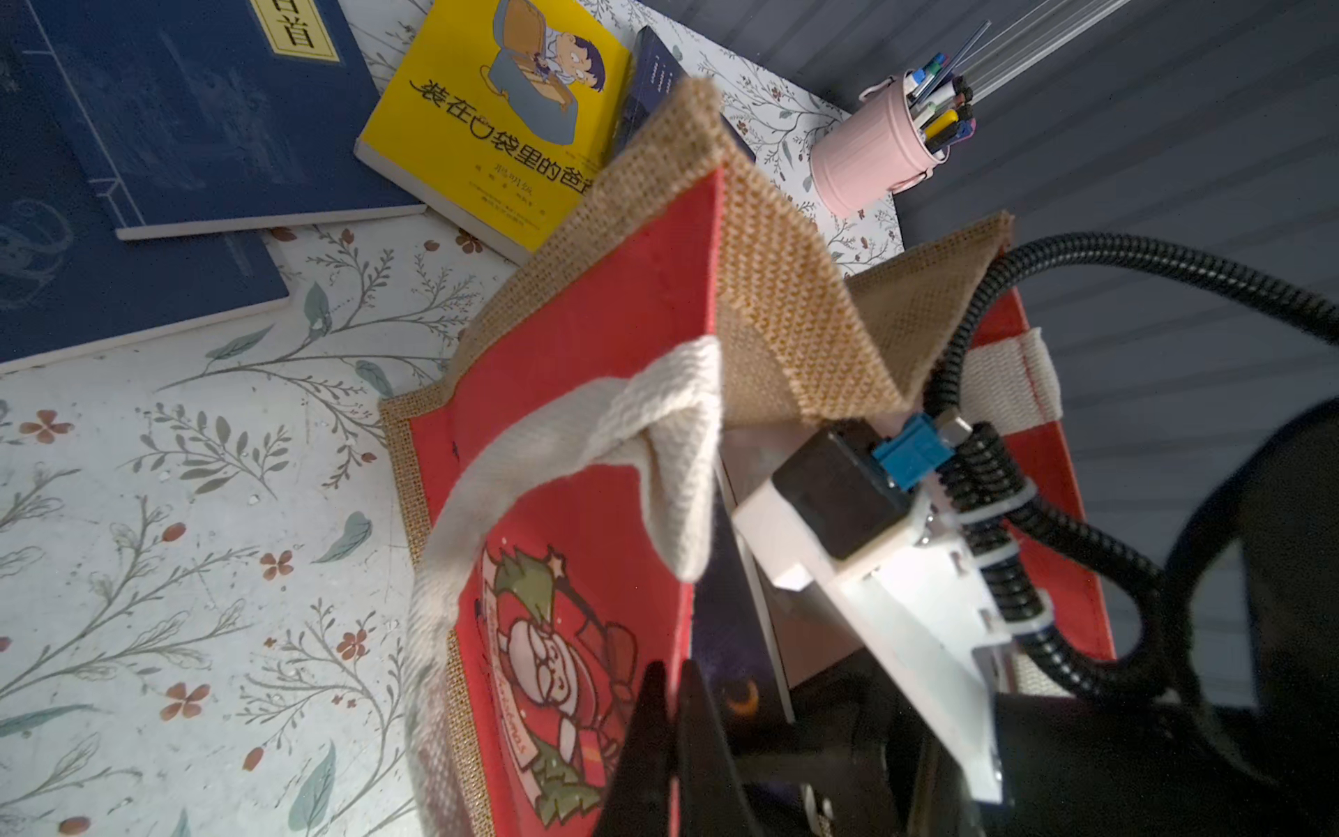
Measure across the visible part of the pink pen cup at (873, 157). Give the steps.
Physical size: about 9.2 cm
Opposite edges: (847, 119), (896, 192)
Size in pixels = sqrt((896 - 847)^2 + (192 - 119)^2) = 88 px
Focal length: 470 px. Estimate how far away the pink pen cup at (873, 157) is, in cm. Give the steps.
Depth = focal length * physical size / size in pixels = 470 * 9.2 / 88 = 49.1 cm
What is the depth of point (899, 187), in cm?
52.3
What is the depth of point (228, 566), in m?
0.207
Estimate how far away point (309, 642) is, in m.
0.219
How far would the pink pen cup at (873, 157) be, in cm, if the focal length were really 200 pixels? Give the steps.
Depth = focal length * physical size / size in pixels = 200 * 9.2 / 88 = 20.9 cm
